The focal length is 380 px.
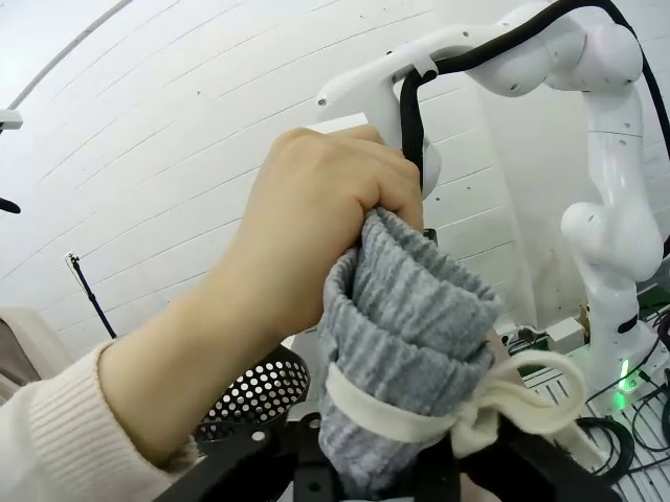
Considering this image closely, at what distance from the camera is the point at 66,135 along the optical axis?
169.1 centimetres

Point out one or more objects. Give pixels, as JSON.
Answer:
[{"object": "grey fabric", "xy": [403, 345]}]

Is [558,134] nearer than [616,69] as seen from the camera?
No

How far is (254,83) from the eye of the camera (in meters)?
1.62

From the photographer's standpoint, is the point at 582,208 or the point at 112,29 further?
the point at 112,29

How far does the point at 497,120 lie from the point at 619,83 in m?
1.15

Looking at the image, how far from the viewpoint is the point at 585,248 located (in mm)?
581

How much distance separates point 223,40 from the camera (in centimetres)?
154.6

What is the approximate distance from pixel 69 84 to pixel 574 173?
105.59 inches

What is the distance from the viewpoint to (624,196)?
489 mm

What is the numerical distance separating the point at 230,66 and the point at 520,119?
1.36 meters

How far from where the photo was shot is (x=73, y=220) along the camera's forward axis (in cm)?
184.5

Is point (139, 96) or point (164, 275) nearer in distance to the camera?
point (139, 96)

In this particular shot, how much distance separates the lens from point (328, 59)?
1.57m

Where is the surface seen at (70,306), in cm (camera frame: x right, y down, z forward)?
(-170.1, 33.0, 202.8)

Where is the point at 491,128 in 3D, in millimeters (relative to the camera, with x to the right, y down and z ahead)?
(699, -565, 1508)

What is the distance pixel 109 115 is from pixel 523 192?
2110mm

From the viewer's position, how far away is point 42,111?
5.381ft
